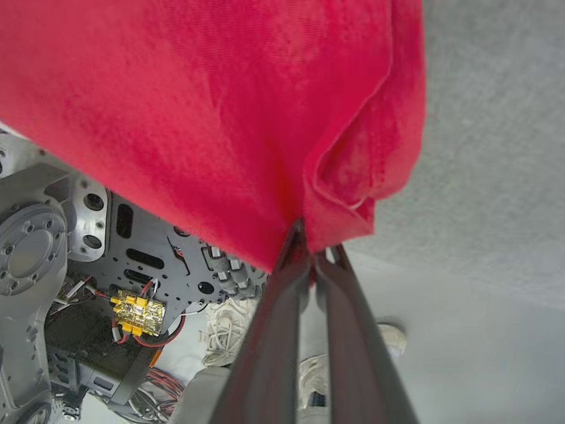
> How much distance separates the camera from the point at <546, 42>?
[A] 4.6 centimeters
[B] 14.0 centimeters
[C] 8.0 centimeters
[C] 8.0 centimeters
> What's the camera depth reading for the point at <445, 129>?
[A] 11.4 centimeters
[B] 23.4 centimeters
[A] 11.4 centimeters
> Is the point at <484, 135> more distant from the camera than 20 centimeters?
[A] No
[B] Yes
[A] No
> Give me the depth of the point at <537, 29>.
[A] 7.9 centimeters
[B] 16.3 centimeters
[C] 33.5 centimeters
[A] 7.9 centimeters
> I'm checking: the point at <445, 144> further than 30 centimeters from the camera?
[A] No
[B] Yes
[A] No
